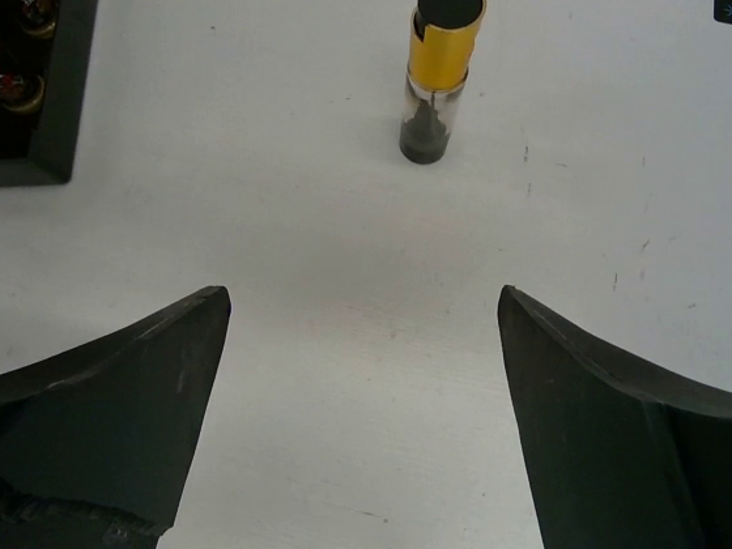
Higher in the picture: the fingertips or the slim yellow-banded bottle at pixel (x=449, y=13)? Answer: the slim yellow-banded bottle at pixel (x=449, y=13)
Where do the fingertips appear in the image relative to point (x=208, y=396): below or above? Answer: above
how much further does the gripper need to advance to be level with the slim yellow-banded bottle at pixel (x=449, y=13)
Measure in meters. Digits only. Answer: 0.204
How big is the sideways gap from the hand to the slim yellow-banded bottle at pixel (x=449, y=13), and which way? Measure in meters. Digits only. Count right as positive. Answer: 0.042
